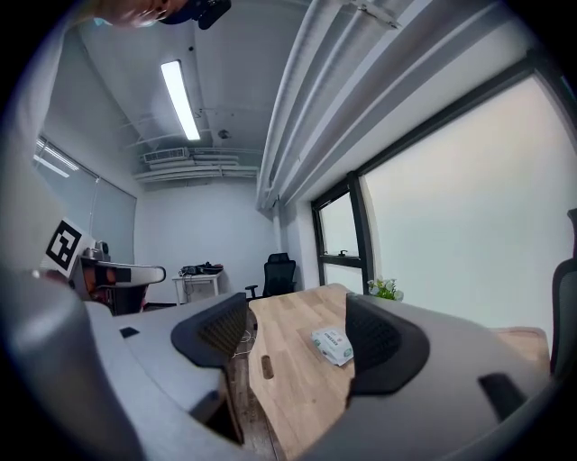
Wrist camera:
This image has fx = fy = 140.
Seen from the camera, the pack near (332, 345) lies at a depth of 0.38 metres.
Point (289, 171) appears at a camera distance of 1.49 metres.
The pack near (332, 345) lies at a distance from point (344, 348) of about 0.05 metres.
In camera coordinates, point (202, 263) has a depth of 2.40 metres.
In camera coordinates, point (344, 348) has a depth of 0.36 metres.
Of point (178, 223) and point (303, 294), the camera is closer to point (303, 294).
